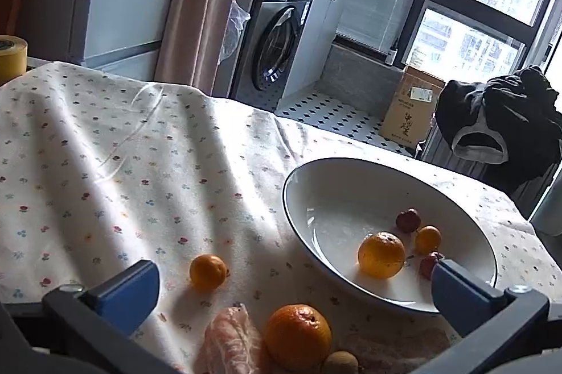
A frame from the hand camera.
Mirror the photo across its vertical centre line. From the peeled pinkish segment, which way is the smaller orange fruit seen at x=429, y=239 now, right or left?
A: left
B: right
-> A
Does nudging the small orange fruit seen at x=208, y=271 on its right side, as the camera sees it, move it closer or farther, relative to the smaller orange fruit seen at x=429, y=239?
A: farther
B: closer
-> A
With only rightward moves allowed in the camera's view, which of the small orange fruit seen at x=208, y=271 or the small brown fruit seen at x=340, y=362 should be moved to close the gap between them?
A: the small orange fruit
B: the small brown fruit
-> A
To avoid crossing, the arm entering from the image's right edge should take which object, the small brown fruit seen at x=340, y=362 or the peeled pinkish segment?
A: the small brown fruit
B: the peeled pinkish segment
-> A
